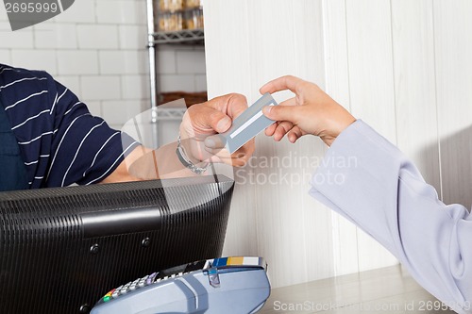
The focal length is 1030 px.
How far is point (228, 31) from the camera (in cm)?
164.3
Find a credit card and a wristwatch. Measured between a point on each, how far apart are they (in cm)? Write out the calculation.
Credit card: at (247, 124), depth ≈ 120.7 cm
Wristwatch: at (187, 160), depth ≈ 149.2 cm
Difference across the image ≈ 9.5 cm
Depth difference = 149.2 - 120.7 = 28.5 cm
Distance = √(difference across the image² + depth difference²) = √(9.5² + 28.5²) = 30.0 cm
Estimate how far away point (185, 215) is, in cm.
114.8
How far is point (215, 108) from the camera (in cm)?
145.3
